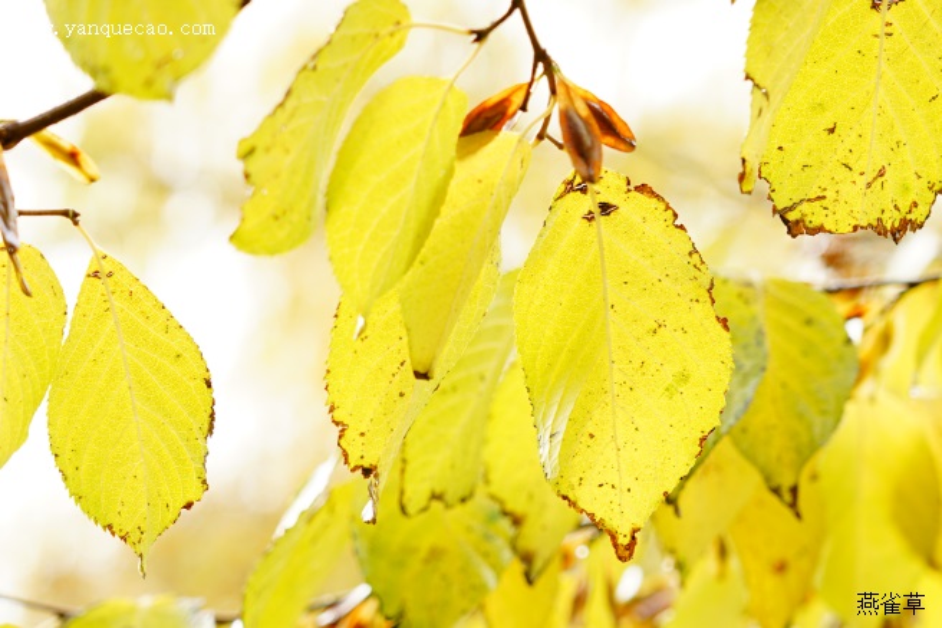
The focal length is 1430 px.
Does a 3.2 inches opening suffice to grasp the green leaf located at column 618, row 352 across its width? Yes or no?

Yes.

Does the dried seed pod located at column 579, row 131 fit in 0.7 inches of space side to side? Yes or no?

Yes.

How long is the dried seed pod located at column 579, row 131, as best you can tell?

Approx. 1 inch.

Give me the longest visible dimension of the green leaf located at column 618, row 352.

Approx. 3 inches.

